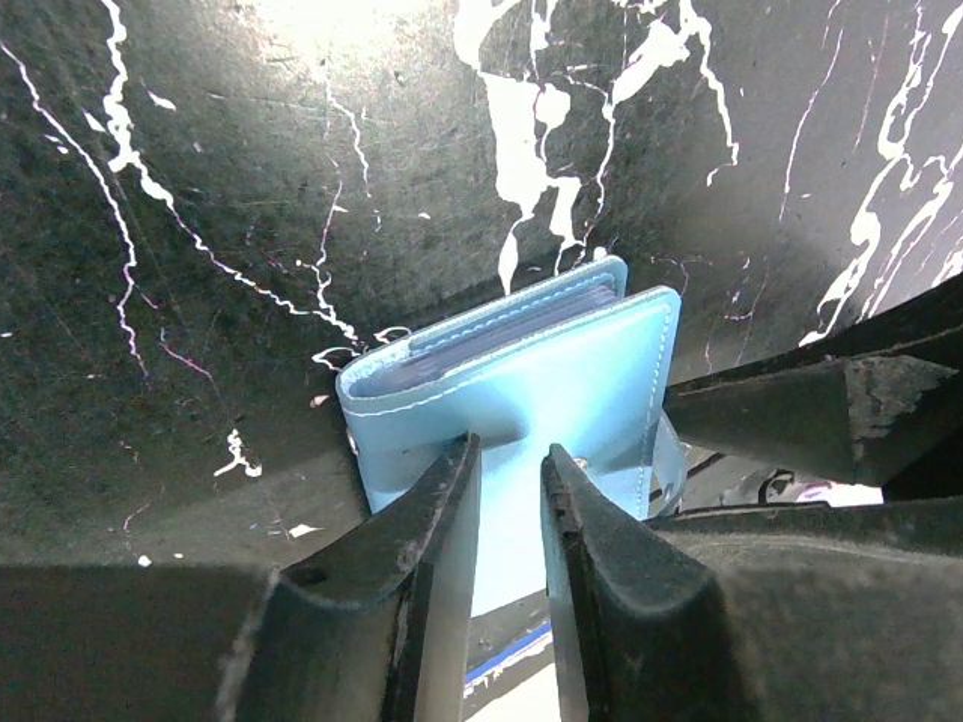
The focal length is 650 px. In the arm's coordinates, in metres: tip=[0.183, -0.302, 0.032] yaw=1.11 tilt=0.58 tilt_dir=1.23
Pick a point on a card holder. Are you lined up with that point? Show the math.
Card holder: at (537, 372)
Where the gripper would land: (500, 440)
Error right in the picture ≈ 0.009 m
Error up in the picture ≈ 0.018 m
Picture right, in the arm's axes = (cos(yaw), sin(yaw)) = (cos(1.11), sin(1.11)) = (0.445, 0.896)
Picture up, in the arm's axes = (-sin(yaw), cos(yaw)) = (-0.896, 0.445)
Move = error right · picture right + error up · picture up = 0.009 · (0.445, 0.896) + 0.018 · (-0.896, 0.445) = (-0.012, 0.016) m
Target = tip + move = (0.183, -0.302) + (-0.012, 0.016) = (0.171, -0.286) m
Distance to move = √((-0.012)² + 0.016²) = 0.02000 m
Lined up (within 0.02 m)? 0.02000 ≥ 0.02, so no
